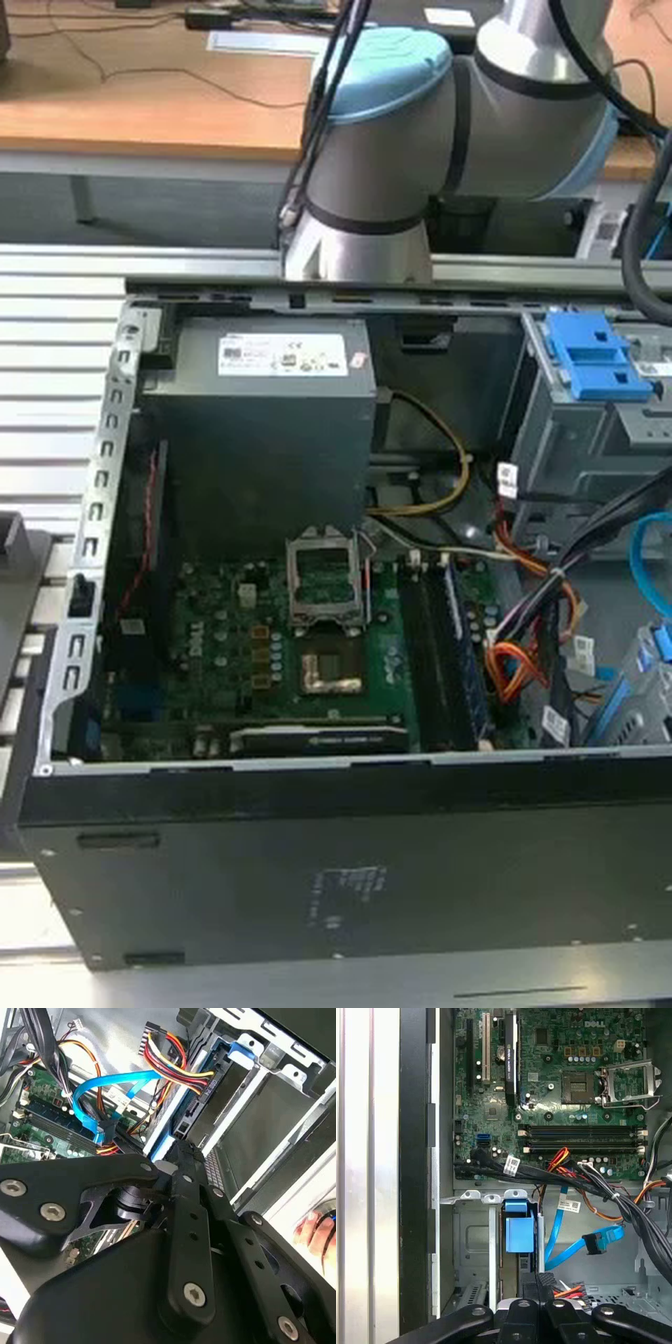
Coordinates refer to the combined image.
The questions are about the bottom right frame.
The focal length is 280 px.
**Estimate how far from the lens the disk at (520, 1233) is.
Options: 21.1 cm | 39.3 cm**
21.1 cm

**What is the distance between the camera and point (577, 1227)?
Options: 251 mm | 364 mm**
364 mm

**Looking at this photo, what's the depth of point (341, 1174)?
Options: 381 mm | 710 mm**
381 mm

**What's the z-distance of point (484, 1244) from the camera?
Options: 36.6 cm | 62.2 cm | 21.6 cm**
36.6 cm

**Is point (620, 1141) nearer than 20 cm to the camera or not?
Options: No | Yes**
No

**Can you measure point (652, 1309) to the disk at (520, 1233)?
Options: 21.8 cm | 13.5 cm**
21.8 cm

